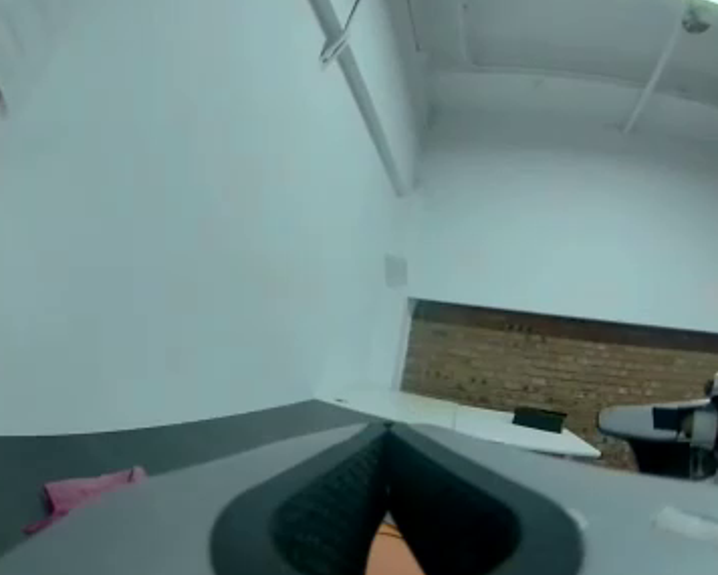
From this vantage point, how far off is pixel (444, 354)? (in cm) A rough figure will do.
197 centimetres
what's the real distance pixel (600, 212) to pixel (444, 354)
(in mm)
1441 millimetres
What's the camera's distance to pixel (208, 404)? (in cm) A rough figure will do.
72 centimetres
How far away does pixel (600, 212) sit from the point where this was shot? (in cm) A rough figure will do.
165 centimetres
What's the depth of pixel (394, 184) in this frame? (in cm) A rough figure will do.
185 centimetres
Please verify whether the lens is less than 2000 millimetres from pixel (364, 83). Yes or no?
yes
